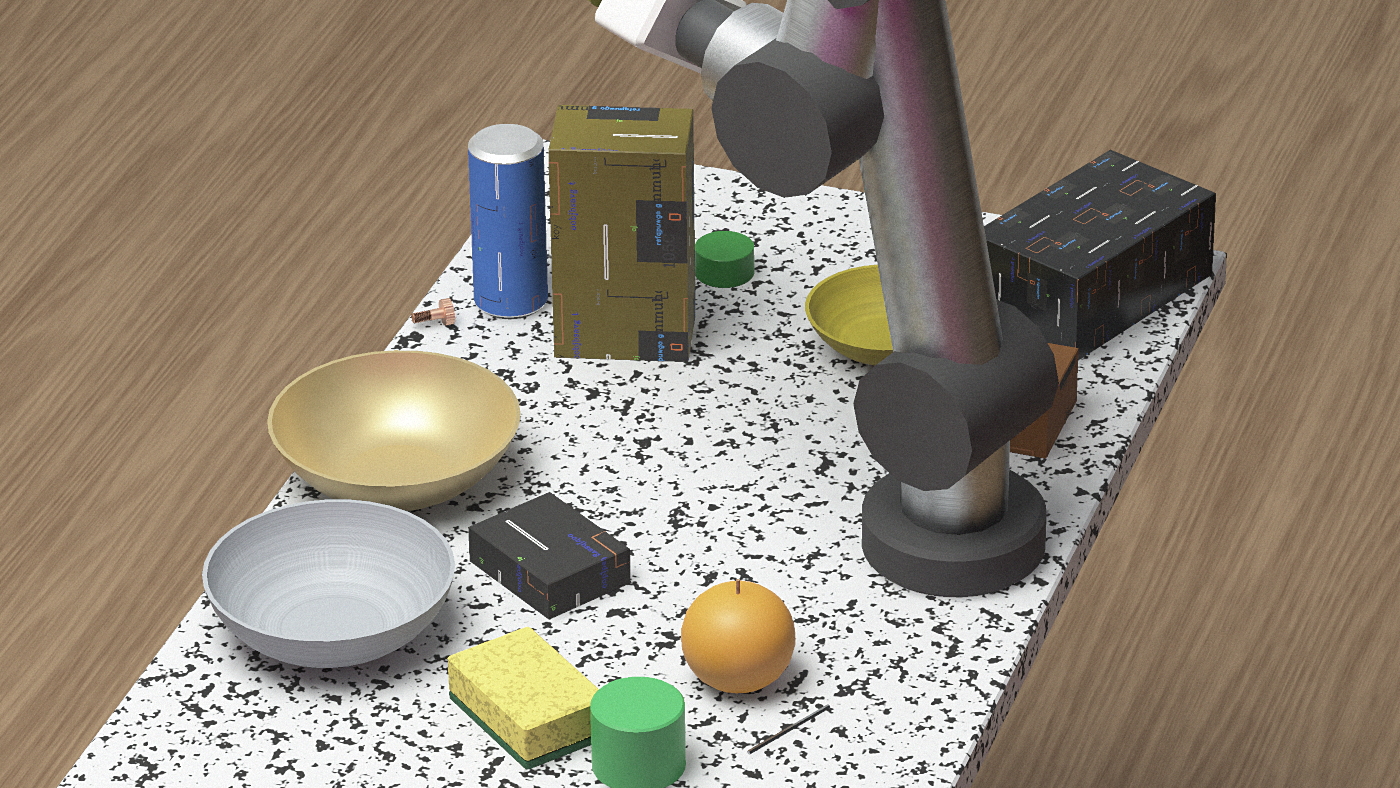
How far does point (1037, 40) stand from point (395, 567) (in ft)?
7.14

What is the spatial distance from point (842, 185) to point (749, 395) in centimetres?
160.8

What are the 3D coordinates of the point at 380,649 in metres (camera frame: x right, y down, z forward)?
(-0.203, 0.162, 3.359)

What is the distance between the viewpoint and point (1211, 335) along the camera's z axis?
501.3 centimetres

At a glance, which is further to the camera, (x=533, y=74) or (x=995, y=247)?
(x=533, y=74)

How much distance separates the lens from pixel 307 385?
11.821 ft

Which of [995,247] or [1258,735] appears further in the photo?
[1258,735]

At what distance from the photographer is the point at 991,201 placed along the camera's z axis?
523.0 centimetres

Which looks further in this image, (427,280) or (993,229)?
(427,280)

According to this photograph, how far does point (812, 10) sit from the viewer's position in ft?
10.80

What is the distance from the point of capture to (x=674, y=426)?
363.6cm

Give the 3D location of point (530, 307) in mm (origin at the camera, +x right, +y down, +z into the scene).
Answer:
(-120, -61, 3752)

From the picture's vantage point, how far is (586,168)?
3.63m

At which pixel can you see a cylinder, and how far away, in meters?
[638,733], 3.254 meters

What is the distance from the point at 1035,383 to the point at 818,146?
0.25m

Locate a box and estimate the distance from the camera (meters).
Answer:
(1102, 249), 3.696 meters

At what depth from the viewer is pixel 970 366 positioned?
3.40 metres

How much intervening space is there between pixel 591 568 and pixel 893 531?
0.20m

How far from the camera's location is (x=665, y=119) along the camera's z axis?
3656 mm
